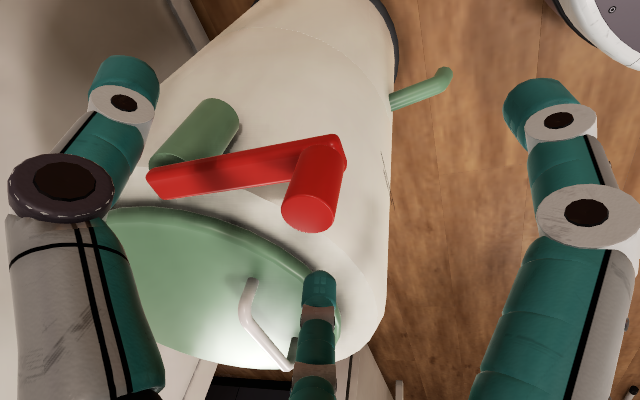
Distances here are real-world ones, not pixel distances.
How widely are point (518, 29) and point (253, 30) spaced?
0.58 metres

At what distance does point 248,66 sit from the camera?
1.120 feet

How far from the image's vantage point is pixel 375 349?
5.903 ft

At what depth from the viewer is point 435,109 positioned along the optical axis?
844 millimetres

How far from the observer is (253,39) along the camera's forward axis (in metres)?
0.40

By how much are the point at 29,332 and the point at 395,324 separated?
5.536 feet

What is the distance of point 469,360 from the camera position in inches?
67.02

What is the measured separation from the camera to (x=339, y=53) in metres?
0.43

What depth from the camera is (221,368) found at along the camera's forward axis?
242.4 cm

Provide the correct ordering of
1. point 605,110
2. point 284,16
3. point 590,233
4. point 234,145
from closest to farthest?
point 590,233 < point 234,145 < point 284,16 < point 605,110

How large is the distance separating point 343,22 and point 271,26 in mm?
133

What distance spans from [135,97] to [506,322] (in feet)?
0.30

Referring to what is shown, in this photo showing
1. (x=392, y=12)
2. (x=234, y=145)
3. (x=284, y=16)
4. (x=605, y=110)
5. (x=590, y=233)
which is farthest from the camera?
(x=605, y=110)

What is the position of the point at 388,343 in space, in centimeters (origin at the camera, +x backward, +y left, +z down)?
(-172.8, -34.9, 73.1)

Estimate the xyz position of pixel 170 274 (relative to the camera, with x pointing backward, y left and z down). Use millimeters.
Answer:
(-293, 129, 64)

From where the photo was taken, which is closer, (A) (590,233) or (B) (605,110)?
(A) (590,233)

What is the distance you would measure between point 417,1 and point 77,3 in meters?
0.61

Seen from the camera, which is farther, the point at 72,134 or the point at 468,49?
the point at 468,49

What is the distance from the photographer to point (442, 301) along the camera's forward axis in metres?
1.40

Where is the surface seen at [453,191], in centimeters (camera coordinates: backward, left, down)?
(-100.6, -39.6, -2.5)

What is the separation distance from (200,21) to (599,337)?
925 mm

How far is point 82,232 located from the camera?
5.5 cm

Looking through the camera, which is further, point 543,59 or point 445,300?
point 445,300
